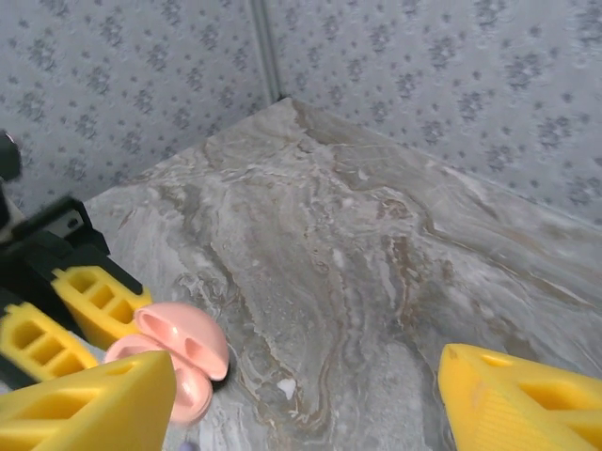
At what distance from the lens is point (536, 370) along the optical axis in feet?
0.244

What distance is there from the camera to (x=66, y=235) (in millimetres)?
201

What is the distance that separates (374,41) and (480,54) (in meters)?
0.184

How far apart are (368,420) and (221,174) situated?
47.8 centimetres

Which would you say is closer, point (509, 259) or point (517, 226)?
point (509, 259)

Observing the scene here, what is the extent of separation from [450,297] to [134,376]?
0.414 m

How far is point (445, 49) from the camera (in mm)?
516

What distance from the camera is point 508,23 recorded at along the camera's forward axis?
43.8 cm

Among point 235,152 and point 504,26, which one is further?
point 235,152

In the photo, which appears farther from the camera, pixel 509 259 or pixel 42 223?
pixel 509 259

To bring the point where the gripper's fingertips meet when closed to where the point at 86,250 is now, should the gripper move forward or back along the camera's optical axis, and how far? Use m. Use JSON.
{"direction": "forward", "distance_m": 0.089}

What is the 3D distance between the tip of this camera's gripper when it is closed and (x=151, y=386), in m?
0.037

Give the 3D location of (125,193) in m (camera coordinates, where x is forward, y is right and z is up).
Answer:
(0.675, -0.326, 0.061)

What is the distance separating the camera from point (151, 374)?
0.082 meters

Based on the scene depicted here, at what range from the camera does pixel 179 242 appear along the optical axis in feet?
1.838

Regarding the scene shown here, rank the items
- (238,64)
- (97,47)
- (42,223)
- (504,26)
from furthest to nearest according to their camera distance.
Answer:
(238,64) > (97,47) > (504,26) > (42,223)

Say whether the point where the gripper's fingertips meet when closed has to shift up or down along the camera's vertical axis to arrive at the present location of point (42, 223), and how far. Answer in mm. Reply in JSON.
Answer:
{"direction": "up", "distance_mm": 37}

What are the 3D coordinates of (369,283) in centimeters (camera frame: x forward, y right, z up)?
(45.9, 8.4, -7.2)

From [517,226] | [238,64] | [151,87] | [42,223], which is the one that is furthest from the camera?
[238,64]

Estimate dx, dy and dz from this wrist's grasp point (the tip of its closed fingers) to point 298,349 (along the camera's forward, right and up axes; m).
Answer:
(0.317, -0.005, -0.103)

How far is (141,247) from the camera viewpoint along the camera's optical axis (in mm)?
566

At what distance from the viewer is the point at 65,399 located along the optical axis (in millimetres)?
71

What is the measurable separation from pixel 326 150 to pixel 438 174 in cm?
20.3

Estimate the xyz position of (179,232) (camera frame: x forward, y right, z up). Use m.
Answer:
(0.576, -0.193, -0.010)

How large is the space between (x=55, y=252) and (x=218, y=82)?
71.2 centimetres

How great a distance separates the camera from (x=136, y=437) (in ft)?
0.245

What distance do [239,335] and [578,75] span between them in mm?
490
